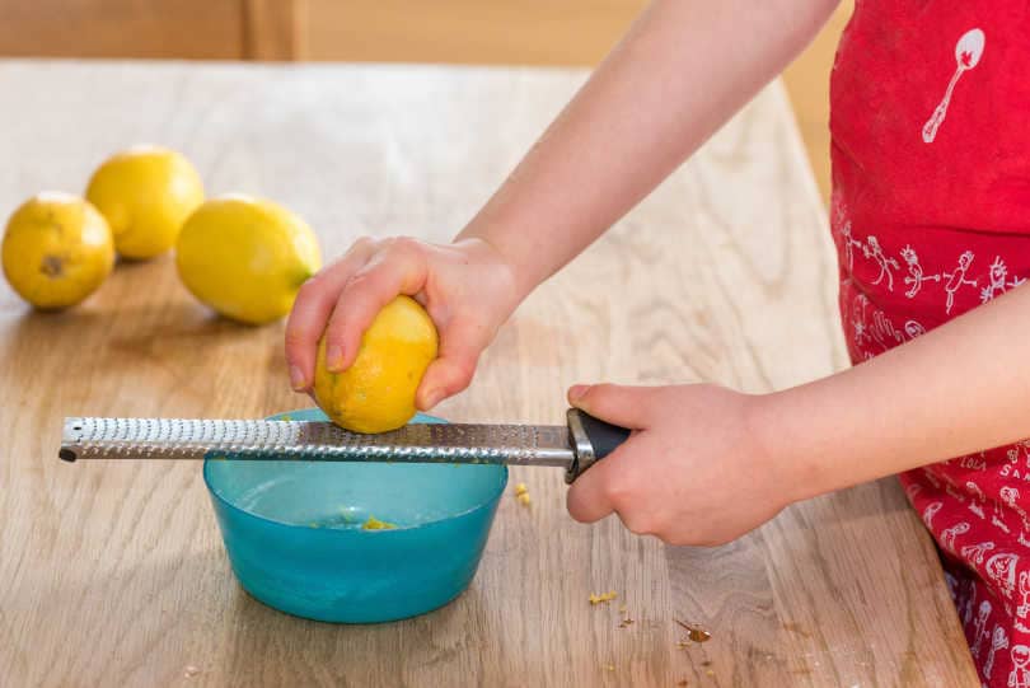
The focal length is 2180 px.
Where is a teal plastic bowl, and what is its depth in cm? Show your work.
Location: (331, 537)
Edge pixels: (219, 527), (486, 534)
Size in pixels = √((486 − 219)² + (534 − 527)²) = 267 px
True size ≈ 12.0 cm
Distance from the camera = focal length × true size ÷ size in pixels = 2180 × 12.0 ÷ 267 = 98.0 cm
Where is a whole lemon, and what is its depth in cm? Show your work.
Location: (246, 257)
Edge pixels: (177, 242), (317, 271)
Size in pixels = √((317 − 177)² + (271 − 242)²) = 143 px
True size ≈ 8.0 cm
Distance from the camera = focal length × true size ÷ size in pixels = 2180 × 8.0 ÷ 143 = 122.0 cm
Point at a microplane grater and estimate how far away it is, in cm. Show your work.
Location: (342, 443)
Edge pixels: (64, 439), (621, 443)
Size in pixels = √((621 − 64)² + (443 − 439)²) = 557 px
True size ≈ 25.0 cm
Distance from the camera = focal length × true size ÷ size in pixels = 2180 × 25.0 ÷ 557 = 97.8 cm
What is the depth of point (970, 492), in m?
1.070
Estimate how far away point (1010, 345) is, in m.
0.950
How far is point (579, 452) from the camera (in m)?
0.988
